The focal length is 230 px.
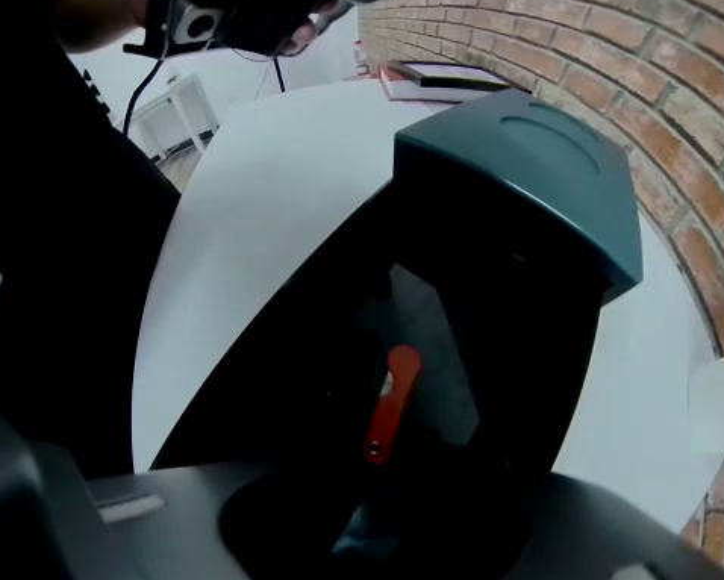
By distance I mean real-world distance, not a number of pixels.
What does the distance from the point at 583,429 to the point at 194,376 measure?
10.52 inches

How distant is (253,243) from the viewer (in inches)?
7.09

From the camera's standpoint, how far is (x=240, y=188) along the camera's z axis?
0.221m

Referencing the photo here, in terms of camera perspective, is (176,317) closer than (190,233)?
Yes

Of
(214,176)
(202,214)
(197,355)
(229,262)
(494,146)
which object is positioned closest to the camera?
(494,146)

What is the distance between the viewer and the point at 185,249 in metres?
0.184

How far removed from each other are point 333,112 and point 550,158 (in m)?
0.313

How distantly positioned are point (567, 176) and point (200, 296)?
262 mm

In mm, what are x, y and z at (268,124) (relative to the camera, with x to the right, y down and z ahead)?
(-143, -253, 306)

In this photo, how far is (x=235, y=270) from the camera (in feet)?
0.552

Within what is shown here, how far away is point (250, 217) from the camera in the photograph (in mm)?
196

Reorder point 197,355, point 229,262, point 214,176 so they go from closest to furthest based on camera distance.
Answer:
1. point 197,355
2. point 229,262
3. point 214,176

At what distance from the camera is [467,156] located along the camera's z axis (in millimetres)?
105

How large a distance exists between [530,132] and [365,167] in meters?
0.151

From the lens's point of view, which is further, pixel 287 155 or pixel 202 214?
pixel 287 155

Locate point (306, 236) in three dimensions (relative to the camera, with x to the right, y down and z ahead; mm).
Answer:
(-44, -42, 180)

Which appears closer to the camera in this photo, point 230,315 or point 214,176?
point 230,315

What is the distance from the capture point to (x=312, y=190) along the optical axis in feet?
0.686

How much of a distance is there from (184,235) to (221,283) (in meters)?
0.087

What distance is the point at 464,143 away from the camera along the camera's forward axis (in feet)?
0.370

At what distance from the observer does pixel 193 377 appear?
13.2 cm

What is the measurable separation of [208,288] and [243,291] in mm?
32

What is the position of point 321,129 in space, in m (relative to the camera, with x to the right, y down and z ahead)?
(-0.056, -0.215, 0.279)
